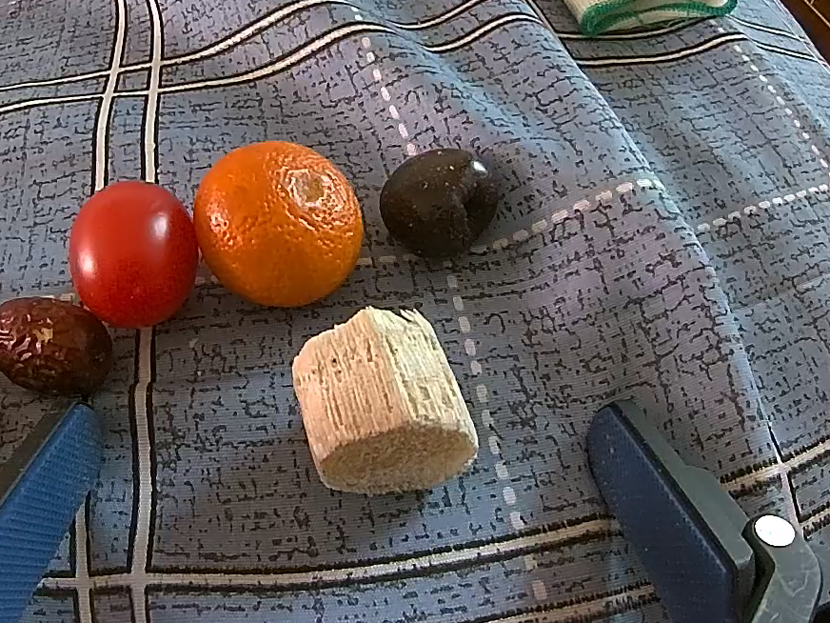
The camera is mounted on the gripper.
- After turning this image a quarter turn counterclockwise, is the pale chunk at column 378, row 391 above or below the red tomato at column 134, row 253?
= above
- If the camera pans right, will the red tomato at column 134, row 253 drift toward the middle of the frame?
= no
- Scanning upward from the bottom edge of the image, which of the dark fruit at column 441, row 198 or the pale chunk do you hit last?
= the dark fruit
